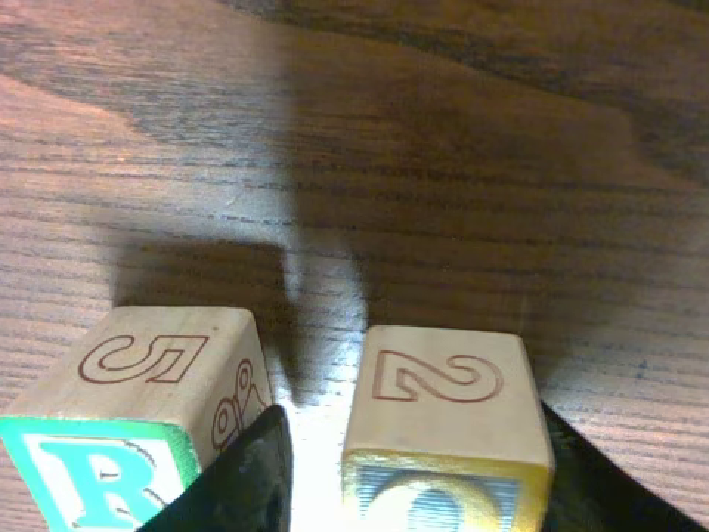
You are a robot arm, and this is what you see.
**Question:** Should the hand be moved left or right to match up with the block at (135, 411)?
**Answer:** Left.

